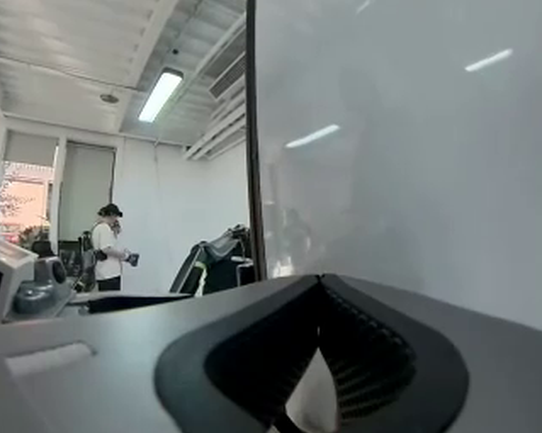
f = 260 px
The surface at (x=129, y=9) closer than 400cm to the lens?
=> Yes
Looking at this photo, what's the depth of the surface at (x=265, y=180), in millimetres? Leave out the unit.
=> 262
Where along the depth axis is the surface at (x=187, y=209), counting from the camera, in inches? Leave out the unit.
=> 174.3
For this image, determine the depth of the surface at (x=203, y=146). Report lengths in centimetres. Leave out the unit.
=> 403.3
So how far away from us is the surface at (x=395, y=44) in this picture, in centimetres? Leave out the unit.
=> 13.7
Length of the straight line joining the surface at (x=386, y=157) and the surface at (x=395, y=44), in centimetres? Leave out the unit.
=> 8.3
